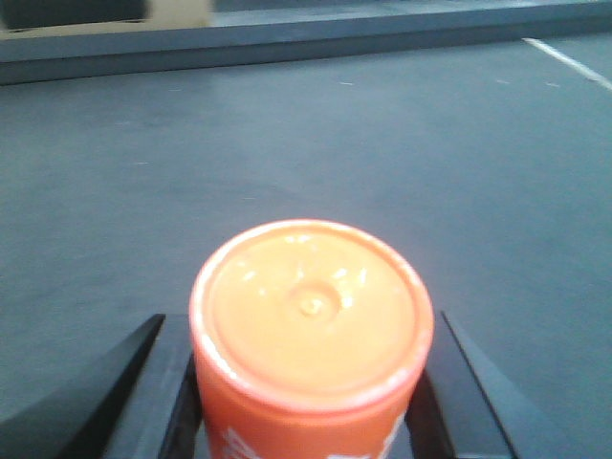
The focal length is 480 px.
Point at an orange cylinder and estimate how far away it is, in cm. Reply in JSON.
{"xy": [311, 317], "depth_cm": 9.5}
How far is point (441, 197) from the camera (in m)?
0.643
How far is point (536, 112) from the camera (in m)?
0.823
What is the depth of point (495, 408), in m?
0.083
